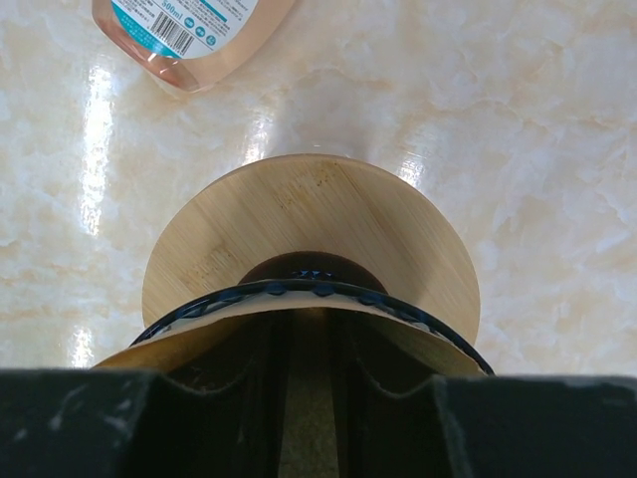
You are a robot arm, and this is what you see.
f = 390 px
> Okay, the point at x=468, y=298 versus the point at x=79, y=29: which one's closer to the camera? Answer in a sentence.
The closer one is the point at x=468, y=298.
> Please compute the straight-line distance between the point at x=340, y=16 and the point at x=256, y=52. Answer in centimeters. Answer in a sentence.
I'd say 5.5cm.
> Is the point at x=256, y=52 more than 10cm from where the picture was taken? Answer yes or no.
yes
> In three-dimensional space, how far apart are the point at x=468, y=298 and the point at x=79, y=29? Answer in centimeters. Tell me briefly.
Close to 26.5cm.
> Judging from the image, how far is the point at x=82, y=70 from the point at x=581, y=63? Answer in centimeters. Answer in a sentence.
It's about 30.9cm.
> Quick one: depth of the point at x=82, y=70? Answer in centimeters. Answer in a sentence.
That's 24.2cm.
